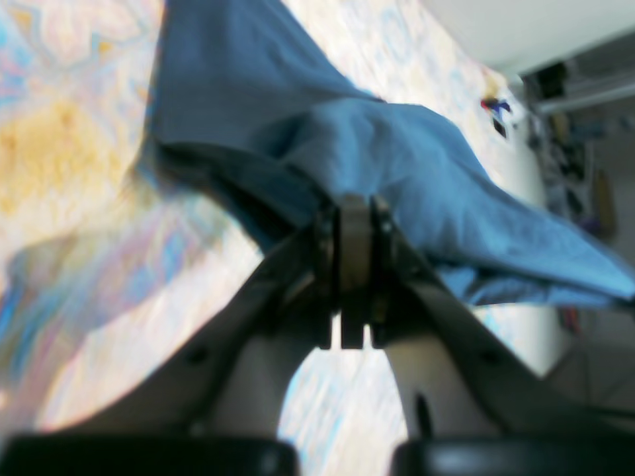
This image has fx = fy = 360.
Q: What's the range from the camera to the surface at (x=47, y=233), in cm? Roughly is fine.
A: 21 centimeters
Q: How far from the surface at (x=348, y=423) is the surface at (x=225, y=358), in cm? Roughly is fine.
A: 32 centimeters
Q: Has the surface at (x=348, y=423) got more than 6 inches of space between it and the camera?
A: yes
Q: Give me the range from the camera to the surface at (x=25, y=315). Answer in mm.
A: 199 millimeters
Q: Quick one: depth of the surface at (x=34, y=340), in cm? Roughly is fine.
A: 20 centimeters
